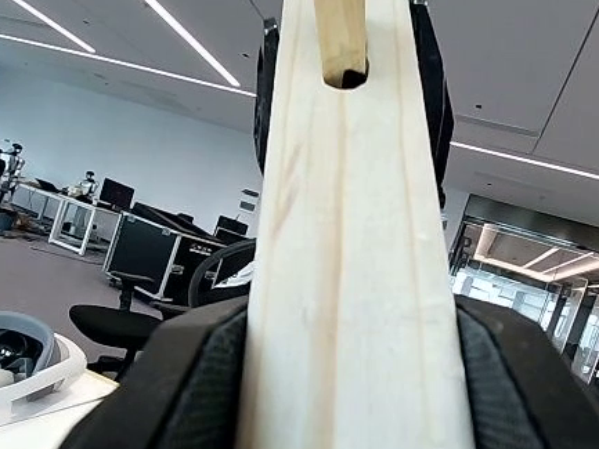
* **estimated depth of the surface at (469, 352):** 70 mm
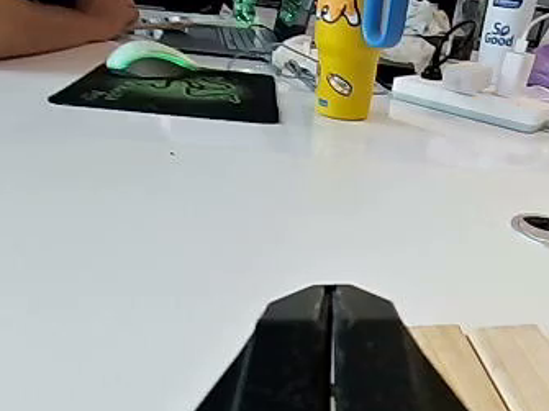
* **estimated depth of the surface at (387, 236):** 322 mm
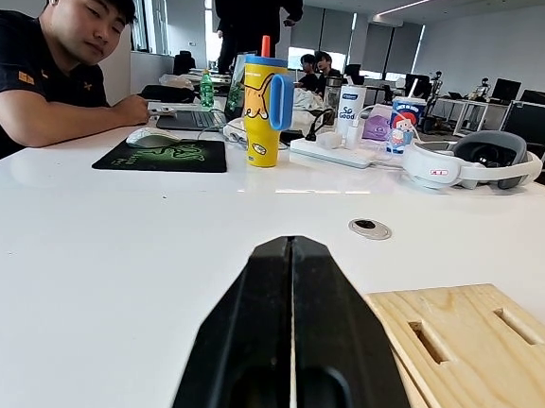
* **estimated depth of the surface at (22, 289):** 251 mm
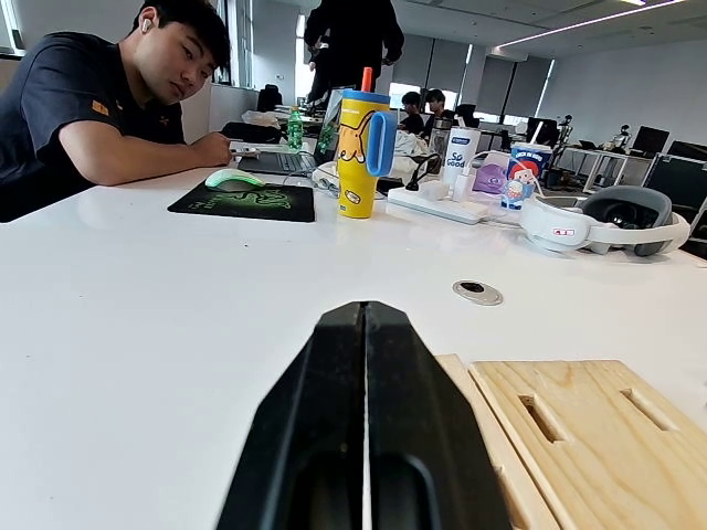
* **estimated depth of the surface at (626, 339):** 350 mm
